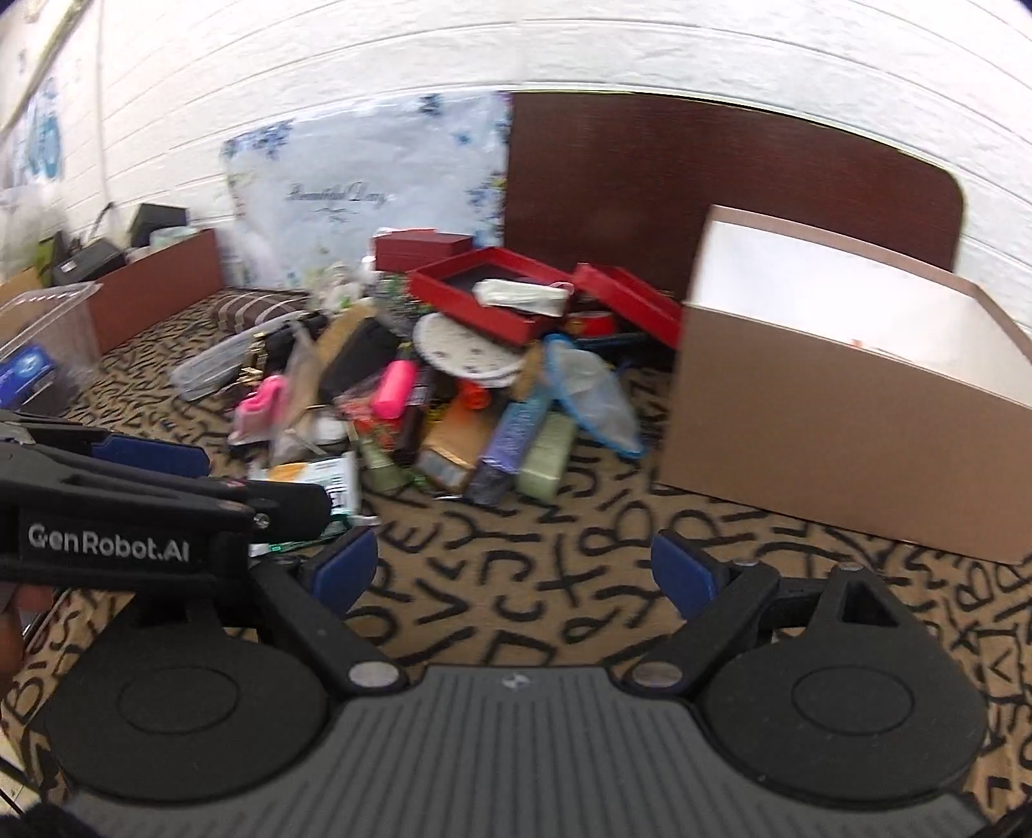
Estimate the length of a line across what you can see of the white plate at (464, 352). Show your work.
Actual span: about 7.3 cm
Opposite edges: (413, 328), (514, 379)
Apparent span = sqrt((514 - 413)^2 + (379 - 328)^2) = 113 px
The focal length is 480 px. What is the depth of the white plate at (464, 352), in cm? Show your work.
Distance = focal length * actual span / apparent span = 480 * 7.3 / 113 = 31.0 cm
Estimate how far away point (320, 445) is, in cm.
31.8
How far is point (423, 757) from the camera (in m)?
0.042
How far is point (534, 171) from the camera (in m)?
0.443
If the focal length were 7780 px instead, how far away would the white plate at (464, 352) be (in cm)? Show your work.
Distance = focal length * actual span / apparent span = 7780 * 7.3 / 113 = 502.6 cm
